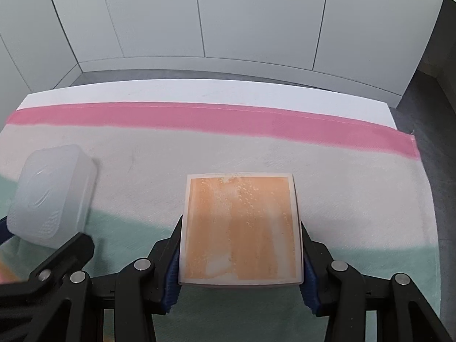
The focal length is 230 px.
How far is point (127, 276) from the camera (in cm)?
6.6
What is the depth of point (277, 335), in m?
0.10
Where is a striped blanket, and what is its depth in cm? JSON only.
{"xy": [347, 189], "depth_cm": 14.4}
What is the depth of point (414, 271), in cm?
10.6
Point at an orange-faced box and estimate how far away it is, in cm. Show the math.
Position in the image: (241, 230)
Edges: (182, 230), (301, 230)
Span in the image = 301 - 182 = 119 px
Real span ≈ 4.9 cm
Distance = focal length × real span / span in the image = 230 × 4.9 / 119 = 9.5 cm
